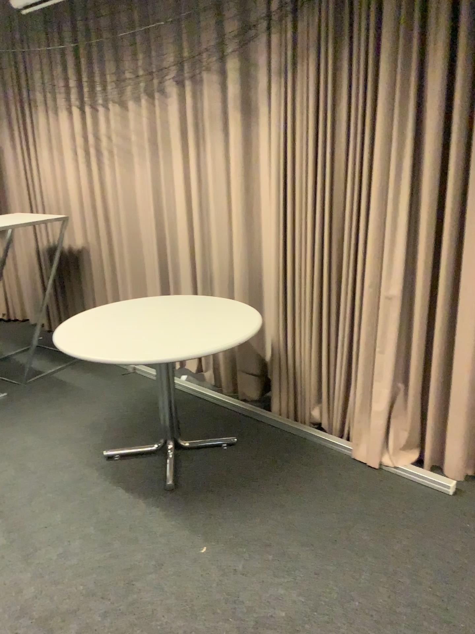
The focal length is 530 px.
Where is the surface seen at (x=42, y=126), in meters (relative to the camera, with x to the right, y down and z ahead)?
(-1.51, -1.42, 4.08)

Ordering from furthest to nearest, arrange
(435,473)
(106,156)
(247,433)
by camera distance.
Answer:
(106,156) → (247,433) → (435,473)

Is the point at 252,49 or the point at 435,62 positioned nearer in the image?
the point at 435,62

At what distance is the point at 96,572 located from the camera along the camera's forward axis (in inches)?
78.1

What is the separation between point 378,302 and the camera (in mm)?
2447

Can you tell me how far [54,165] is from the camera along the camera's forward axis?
408 cm

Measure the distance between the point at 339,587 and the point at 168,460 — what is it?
95 centimetres

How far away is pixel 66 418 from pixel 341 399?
5.32 ft

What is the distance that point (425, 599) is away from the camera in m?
1.82

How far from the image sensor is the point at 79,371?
3.78 metres

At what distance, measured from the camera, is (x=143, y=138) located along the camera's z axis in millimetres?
3336

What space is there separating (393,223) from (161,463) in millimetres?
1612

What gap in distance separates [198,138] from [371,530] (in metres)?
2.21

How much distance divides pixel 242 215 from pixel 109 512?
5.49ft

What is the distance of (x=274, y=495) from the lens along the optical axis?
2391 mm

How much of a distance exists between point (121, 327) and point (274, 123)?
1256 millimetres

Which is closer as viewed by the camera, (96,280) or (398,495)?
(398,495)

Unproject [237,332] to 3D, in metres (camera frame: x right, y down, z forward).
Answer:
(0.00, 0.10, 2.37)

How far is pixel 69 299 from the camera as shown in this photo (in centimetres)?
437

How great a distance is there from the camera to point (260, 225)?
290 centimetres

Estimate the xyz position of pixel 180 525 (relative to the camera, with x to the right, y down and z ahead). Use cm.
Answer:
(-24, 90, 222)

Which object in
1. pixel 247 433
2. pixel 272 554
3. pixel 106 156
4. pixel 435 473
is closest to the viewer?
pixel 272 554

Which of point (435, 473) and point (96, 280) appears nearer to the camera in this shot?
point (435, 473)
